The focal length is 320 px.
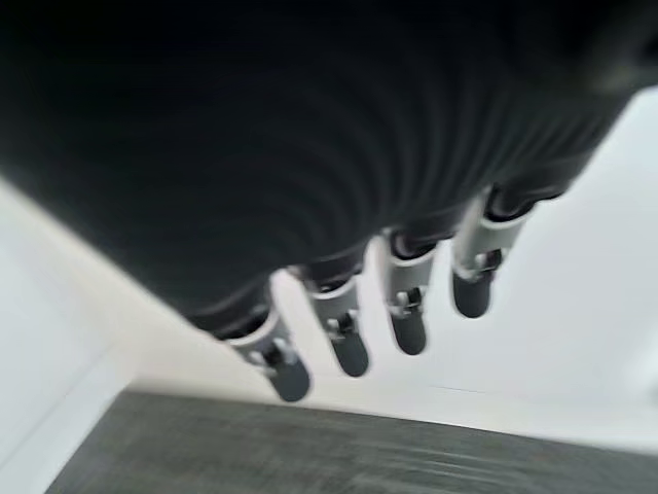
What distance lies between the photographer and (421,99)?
0.161ft

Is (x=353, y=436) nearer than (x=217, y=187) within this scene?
No

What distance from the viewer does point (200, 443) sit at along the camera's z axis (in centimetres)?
44.0

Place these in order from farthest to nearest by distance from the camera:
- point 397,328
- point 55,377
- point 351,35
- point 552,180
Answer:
point 55,377
point 397,328
point 552,180
point 351,35

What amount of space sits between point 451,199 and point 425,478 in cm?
53.9

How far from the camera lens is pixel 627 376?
1.512ft

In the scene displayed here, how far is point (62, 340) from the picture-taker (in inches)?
17.74

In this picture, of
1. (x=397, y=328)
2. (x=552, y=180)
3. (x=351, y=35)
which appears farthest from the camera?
(x=397, y=328)

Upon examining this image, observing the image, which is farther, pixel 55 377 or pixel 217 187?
pixel 55 377

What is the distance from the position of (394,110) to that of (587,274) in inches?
16.64

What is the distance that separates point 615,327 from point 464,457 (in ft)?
0.953

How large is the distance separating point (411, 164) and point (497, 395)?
62.2cm

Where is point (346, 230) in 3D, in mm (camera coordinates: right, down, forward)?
(2, -8, 66)

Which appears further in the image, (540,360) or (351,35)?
(540,360)

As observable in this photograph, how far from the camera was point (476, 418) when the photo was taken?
0.543 metres

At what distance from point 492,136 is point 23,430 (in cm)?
57.4

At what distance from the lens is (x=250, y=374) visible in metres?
0.488

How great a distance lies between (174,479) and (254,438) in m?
0.105

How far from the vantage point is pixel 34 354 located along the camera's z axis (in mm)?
428

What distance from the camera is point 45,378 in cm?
42.3

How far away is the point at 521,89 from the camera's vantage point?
0.166ft

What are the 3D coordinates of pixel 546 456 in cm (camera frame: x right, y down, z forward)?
(35.3, 31.7, 54.5)

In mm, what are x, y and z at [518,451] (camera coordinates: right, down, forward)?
(303, 306, 540)
